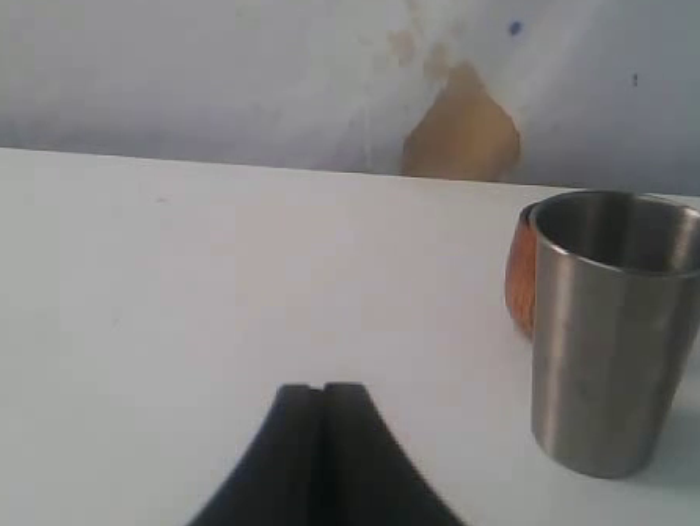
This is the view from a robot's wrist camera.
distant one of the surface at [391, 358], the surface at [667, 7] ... surface at [667, 7]
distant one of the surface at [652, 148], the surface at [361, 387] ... surface at [652, 148]
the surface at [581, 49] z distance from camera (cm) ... 66.8
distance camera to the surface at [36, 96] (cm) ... 73.8
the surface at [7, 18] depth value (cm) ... 70.2
